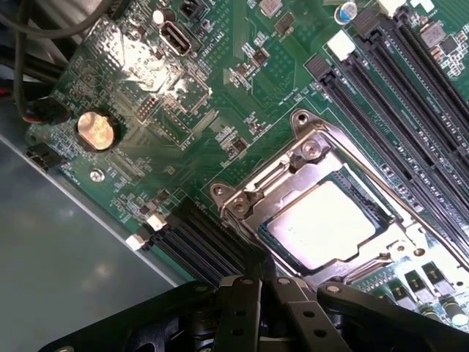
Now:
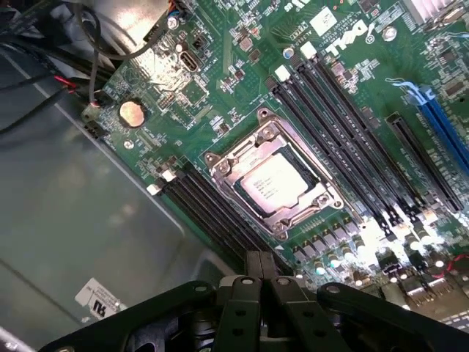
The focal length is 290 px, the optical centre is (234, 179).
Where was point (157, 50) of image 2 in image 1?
[127, 28]
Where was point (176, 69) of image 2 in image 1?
[158, 56]
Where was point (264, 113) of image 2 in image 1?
[301, 118]
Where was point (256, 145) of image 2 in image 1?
[292, 170]
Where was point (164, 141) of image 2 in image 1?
[148, 169]
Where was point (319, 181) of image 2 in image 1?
[393, 220]
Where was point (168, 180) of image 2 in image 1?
[156, 228]
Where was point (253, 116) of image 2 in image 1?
[285, 123]
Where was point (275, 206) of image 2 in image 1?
[322, 260]
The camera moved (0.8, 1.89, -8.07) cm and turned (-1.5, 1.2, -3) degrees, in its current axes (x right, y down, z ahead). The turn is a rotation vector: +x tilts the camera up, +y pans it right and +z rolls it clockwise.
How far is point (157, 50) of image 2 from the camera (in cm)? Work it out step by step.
Match in image 1: (127, 28)
Lens distortion: small
With the camera's turn undone = (127, 28) rotated by (1.5, -1.2, 3) degrees = (127, 11)
Disparity in y = 11 - 50 = -39 px
Pixels from centre = 11 - 179 = -168 px
Depth = (focal length * move down - pixels from centre * move ahead) / disparity = (290 * 1.89 - (-168) * (-8.07)) / (-39) = (548.1 - 1355.76) / (-39) = -807.66 / (-39) = 20.7 cm
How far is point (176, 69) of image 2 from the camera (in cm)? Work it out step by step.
Match in image 1: (158, 56)
Lens distortion: small
With the camera's turn undone = (158, 56) rotated by (1.5, -1.2, 3) degrees = (157, 42)
Disparity in y = 42 - 69 = -27 px
Pixels from centre = 42 - 179 = -137 px
Depth = (focal length * move down - pixels from centre * move ahead) / disparity = (290 * 1.89 - (-137) * (-8.07)) / (-27) = (548.1 - 1105.59) / (-27) = -557.49 / (-27) = 20.6 cm
